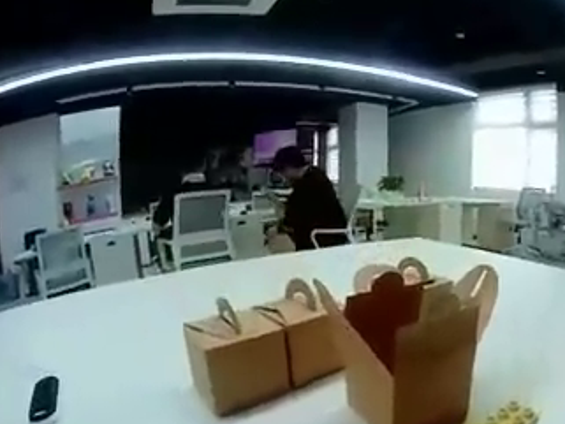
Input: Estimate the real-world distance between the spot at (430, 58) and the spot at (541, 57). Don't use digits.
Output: One hundred forty centimetres.
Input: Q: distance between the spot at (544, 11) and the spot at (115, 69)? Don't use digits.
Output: Four hundred seventy-three centimetres.
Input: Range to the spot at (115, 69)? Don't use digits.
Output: Four hundred twenty-four centimetres.
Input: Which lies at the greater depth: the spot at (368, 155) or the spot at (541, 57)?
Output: The spot at (368, 155).
